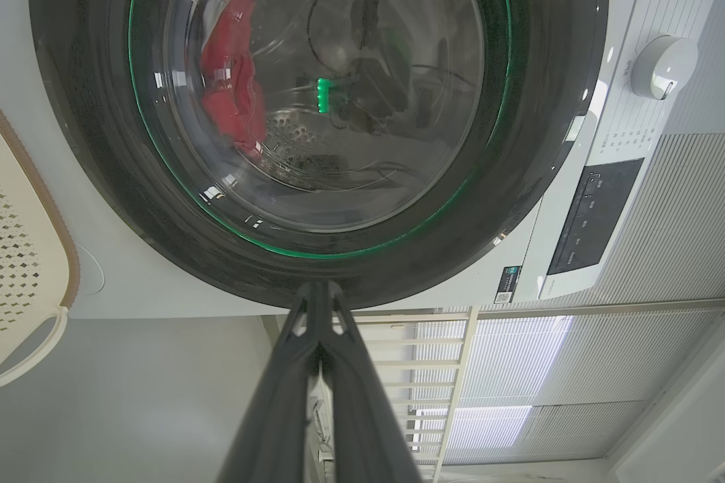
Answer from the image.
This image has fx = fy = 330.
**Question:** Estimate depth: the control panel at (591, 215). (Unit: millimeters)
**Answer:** It's roughly 367 mm from the lens.

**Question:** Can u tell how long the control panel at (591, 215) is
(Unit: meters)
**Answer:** Looks like 0.131 m.

